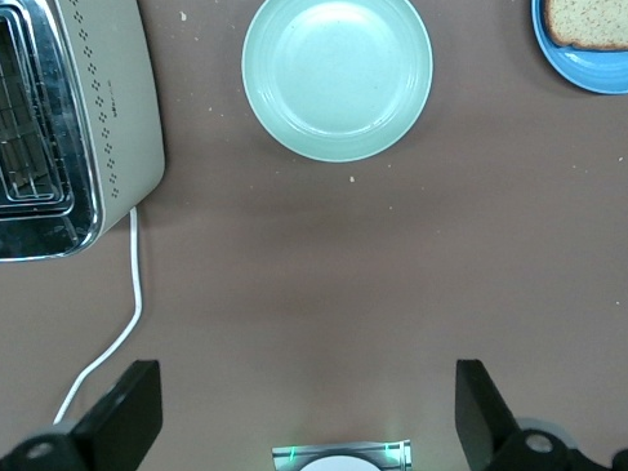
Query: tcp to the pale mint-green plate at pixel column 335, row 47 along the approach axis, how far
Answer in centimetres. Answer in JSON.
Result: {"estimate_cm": 38.6}
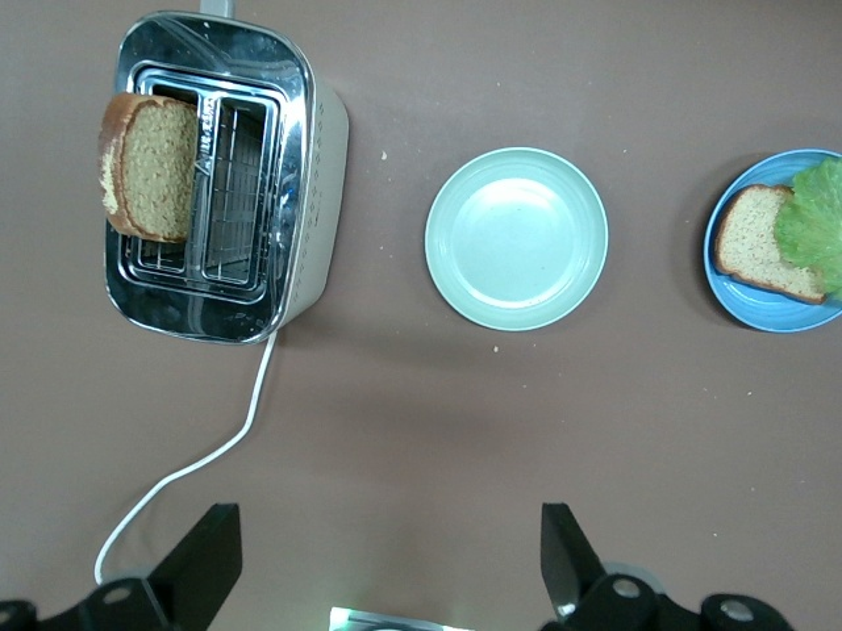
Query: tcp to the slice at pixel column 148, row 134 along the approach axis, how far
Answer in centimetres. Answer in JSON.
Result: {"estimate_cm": 21.4}
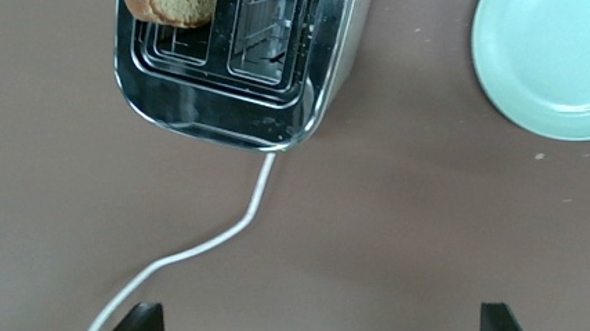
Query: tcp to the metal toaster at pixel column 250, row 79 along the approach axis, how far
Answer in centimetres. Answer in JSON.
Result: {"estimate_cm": 20.4}
